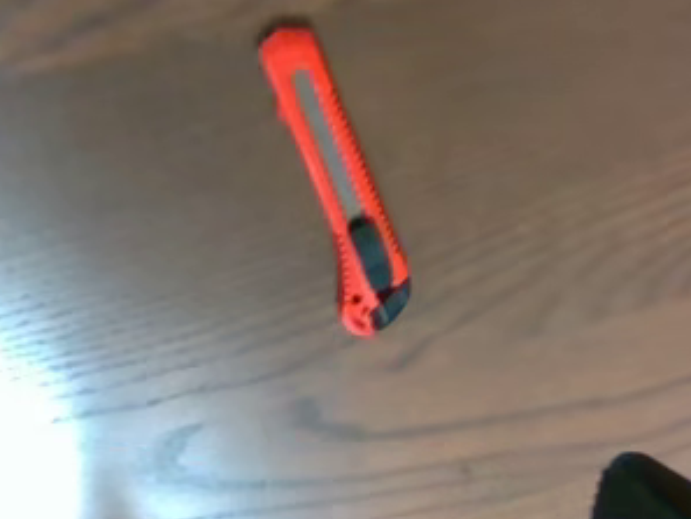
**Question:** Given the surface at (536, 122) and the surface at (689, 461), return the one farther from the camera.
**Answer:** surface at (689, 461)

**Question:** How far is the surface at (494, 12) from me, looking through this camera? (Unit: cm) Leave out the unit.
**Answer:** 35.5

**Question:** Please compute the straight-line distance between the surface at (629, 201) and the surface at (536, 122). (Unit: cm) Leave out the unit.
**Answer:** 6.9

